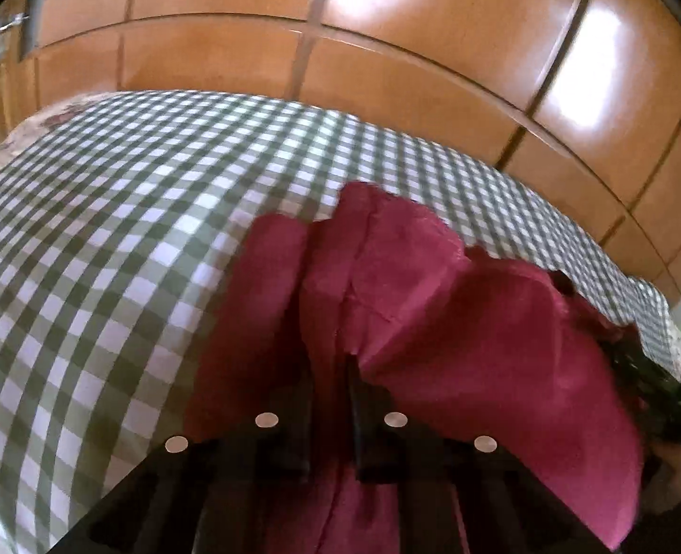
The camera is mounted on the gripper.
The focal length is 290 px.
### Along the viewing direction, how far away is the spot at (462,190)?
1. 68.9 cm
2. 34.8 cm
2

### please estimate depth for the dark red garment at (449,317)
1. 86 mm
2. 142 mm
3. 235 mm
2

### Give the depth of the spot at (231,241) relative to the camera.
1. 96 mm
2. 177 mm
2

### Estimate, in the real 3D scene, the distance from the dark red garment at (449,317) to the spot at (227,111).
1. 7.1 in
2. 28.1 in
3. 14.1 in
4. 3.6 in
3

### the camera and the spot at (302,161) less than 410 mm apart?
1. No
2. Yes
2

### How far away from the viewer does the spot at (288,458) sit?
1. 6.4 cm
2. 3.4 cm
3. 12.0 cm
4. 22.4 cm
1

